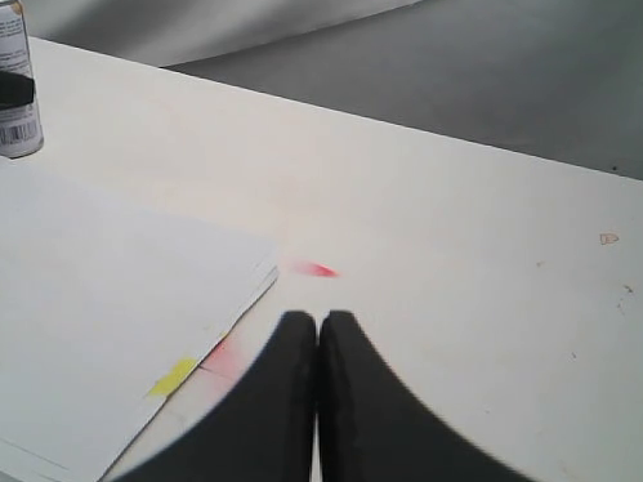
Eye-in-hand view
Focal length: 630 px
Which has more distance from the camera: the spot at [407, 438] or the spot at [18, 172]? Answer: spot at [18, 172]
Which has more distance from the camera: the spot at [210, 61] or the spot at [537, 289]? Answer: spot at [210, 61]
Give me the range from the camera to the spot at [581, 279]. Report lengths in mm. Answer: 499
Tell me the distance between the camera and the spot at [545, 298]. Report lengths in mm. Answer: 473
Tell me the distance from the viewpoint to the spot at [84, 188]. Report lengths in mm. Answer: 533
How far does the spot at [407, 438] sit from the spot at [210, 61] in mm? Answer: 998
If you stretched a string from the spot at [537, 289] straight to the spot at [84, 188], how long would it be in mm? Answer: 374
